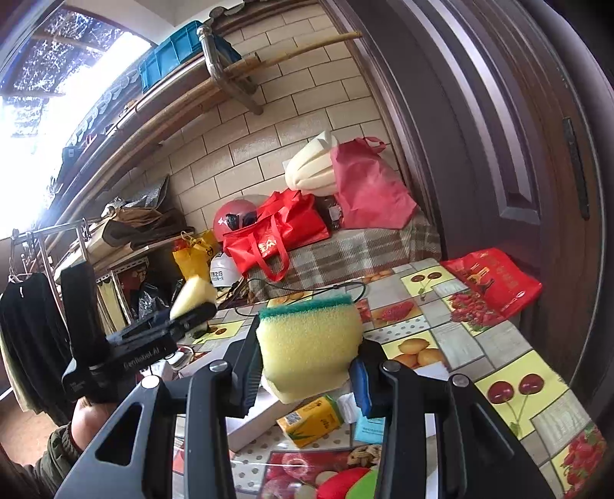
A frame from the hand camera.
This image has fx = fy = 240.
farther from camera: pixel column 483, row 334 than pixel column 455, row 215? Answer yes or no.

no

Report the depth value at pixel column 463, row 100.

~498 millimetres

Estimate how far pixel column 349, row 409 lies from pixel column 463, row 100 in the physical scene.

~870 millimetres

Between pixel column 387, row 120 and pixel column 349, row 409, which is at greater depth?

pixel column 387, row 120

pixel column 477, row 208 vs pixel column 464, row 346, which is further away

pixel column 477, row 208

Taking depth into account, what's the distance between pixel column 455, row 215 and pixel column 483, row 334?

~542 millimetres

